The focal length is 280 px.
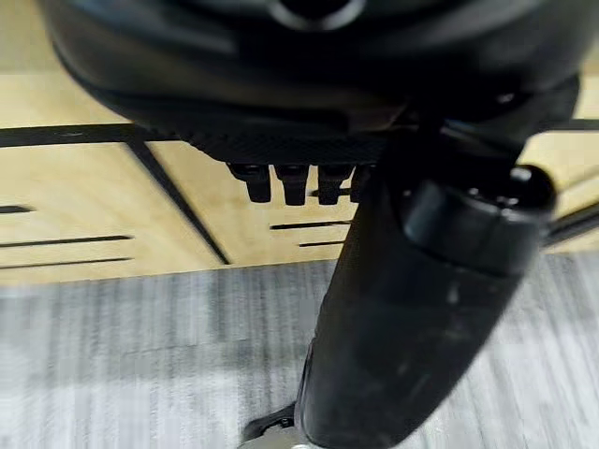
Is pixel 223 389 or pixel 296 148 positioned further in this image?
pixel 223 389

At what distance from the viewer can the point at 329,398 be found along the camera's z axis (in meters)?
0.085

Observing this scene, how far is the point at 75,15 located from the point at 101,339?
895mm

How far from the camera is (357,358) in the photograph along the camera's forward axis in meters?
0.070

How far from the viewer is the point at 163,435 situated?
2.195 feet

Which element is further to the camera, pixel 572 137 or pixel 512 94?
pixel 572 137

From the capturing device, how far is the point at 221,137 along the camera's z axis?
0.222 ft

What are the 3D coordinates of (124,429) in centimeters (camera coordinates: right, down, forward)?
(-44.8, 45.4, 66.8)

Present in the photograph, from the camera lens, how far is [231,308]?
76.2cm

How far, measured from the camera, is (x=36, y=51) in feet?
0.362

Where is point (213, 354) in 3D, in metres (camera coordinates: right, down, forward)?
(-0.257, 0.301, 0.726)

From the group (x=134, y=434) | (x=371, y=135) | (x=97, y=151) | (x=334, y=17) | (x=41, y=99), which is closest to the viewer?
(x=334, y=17)

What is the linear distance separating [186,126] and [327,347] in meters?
0.064

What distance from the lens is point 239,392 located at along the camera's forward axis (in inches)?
27.72

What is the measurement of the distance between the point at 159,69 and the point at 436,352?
0.074 m

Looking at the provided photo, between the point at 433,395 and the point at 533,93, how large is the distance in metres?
0.067

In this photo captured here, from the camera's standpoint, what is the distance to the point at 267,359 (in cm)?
73.1

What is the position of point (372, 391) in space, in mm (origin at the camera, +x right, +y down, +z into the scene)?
(15, 40, 74)

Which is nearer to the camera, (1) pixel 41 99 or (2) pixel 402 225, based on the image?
(2) pixel 402 225

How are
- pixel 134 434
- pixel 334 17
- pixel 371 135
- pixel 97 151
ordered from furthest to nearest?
pixel 134 434 → pixel 97 151 → pixel 371 135 → pixel 334 17

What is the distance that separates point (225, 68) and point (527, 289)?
1.107 meters

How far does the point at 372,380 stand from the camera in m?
0.072
